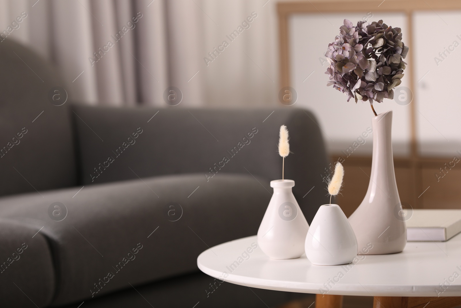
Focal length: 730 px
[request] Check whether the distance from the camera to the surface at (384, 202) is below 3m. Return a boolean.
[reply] true
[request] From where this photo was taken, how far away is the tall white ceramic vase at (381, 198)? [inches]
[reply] 51.0in or so.
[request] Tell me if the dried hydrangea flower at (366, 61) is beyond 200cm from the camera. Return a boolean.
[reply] false
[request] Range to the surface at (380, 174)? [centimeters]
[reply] 130.4cm.
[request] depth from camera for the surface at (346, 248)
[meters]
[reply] The surface at (346, 248) sits about 1.208m away.
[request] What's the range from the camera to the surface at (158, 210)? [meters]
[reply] 1.704m, roughly.
